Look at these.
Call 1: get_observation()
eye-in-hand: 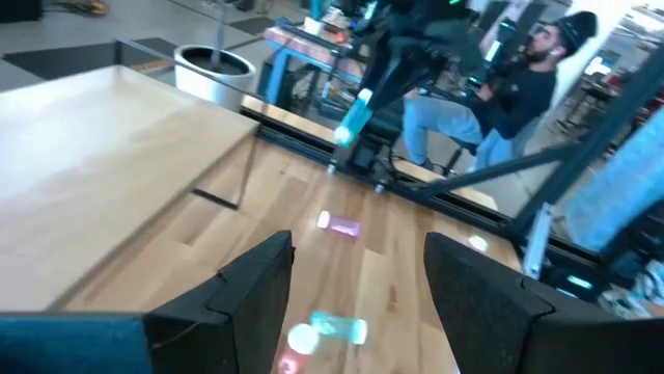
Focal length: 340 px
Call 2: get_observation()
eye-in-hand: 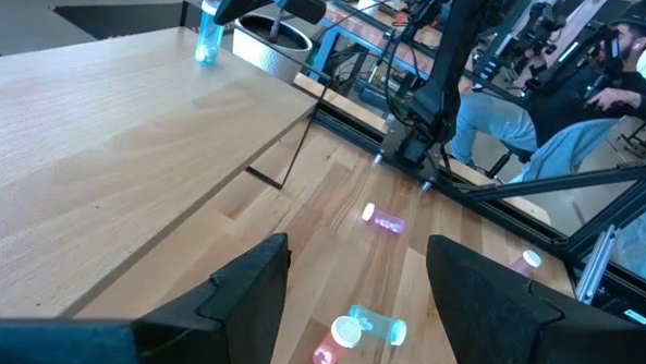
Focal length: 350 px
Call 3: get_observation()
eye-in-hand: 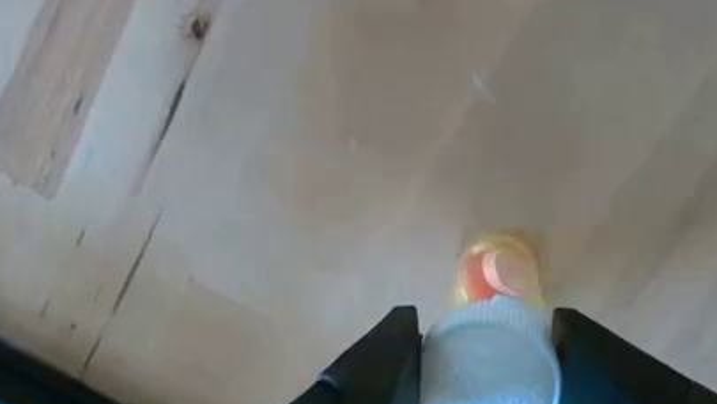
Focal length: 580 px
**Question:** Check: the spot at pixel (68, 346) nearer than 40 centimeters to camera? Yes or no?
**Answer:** yes

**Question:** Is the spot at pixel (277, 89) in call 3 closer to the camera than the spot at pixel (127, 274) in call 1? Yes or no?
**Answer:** yes

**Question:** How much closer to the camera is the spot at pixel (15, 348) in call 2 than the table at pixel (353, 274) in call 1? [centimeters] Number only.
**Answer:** 44.9

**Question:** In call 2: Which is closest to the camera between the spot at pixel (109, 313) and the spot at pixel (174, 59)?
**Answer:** spot at pixel (109, 313)

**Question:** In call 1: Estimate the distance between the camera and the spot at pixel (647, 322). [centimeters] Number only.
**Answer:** 4.1

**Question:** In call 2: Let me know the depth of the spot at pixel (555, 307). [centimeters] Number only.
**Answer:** 6.2

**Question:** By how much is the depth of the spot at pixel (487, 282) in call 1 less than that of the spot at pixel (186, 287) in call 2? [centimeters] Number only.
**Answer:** 27.8

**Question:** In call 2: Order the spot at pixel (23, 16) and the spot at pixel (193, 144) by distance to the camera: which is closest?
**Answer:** spot at pixel (193, 144)

